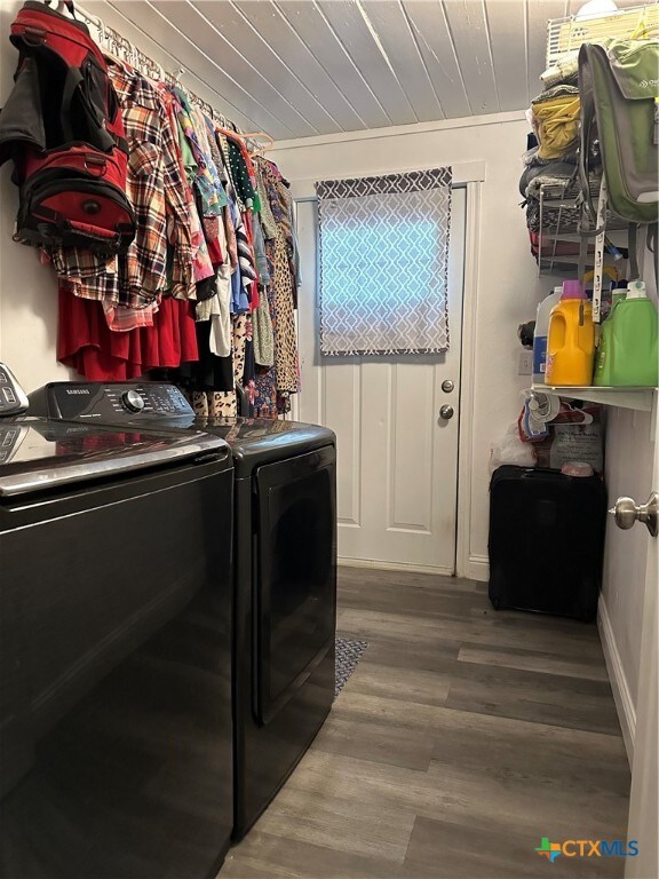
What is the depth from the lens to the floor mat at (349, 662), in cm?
226.2
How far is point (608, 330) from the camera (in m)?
1.457
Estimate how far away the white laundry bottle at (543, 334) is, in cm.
205.1
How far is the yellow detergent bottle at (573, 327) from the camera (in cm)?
154.2
